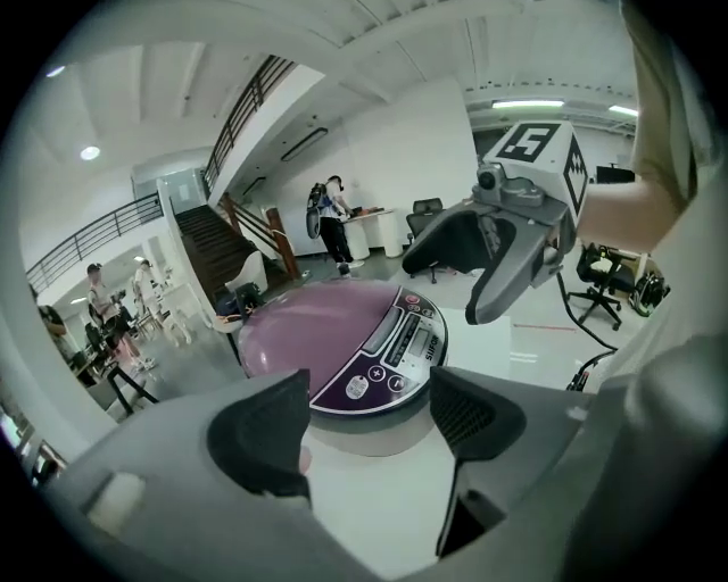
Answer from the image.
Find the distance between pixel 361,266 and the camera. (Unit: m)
Its depth is about 2.721 m.
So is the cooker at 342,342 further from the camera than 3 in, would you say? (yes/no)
Yes
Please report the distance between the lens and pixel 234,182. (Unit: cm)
The depth is 294.9 cm.
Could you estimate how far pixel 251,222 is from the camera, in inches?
The depth is 117.7 in.
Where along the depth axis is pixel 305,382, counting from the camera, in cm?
8.0 cm from the camera.
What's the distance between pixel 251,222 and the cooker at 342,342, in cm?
About 387.8 cm.
